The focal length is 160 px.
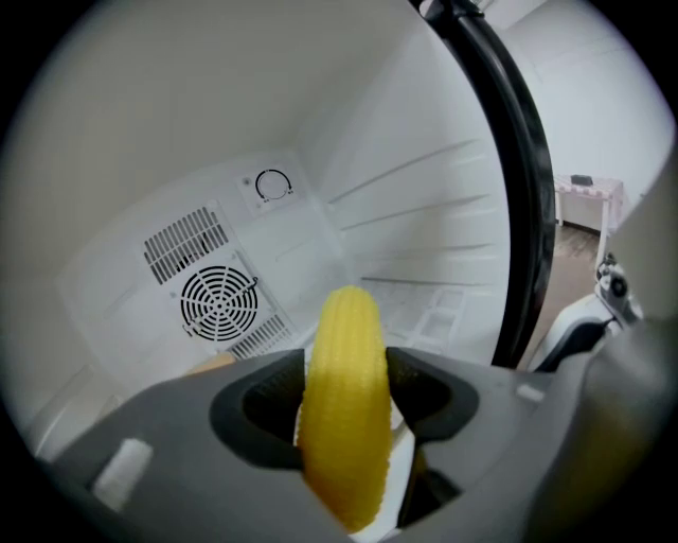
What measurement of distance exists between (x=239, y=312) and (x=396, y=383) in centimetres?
17.7

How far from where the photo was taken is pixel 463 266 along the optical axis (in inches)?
5.25

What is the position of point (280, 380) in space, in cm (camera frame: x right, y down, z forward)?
(-2.8, 5.1, 6.2)

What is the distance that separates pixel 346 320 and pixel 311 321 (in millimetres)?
147

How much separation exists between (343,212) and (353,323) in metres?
0.16

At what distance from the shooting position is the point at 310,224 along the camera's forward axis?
0.22 metres

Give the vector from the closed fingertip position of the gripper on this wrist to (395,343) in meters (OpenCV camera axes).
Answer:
(0.039, 0.011, 0.021)

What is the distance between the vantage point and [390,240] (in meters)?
0.18

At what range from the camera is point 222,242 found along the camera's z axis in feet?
0.51

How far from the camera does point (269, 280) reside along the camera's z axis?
191 millimetres

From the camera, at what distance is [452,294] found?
14.5cm

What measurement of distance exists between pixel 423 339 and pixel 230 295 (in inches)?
8.00

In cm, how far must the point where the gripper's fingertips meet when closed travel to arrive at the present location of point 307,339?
10.3

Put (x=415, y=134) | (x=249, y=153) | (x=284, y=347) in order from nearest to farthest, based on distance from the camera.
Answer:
(x=415, y=134) → (x=249, y=153) → (x=284, y=347)

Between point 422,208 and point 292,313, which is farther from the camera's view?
point 292,313

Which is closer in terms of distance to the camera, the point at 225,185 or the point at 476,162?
the point at 476,162

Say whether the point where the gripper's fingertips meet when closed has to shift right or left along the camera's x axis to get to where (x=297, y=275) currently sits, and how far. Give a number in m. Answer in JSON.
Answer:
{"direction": "left", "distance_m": 0.070}

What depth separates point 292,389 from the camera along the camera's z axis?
0.235 ft

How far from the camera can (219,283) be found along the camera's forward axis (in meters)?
0.15

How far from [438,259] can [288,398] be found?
0.555 feet

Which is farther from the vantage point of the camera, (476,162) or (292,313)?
(292,313)

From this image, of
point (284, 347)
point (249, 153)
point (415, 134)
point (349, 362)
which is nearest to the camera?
point (349, 362)

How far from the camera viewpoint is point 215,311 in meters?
0.15

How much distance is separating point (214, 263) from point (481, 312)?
0.30 m

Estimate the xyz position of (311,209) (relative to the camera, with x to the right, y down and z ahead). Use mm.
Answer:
(-44, -89, 223)

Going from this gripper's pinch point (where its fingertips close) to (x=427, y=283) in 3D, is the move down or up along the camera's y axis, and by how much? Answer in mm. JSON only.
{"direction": "up", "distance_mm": 38}

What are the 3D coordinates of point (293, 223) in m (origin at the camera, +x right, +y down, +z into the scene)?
(-0.066, -0.064, 0.209)
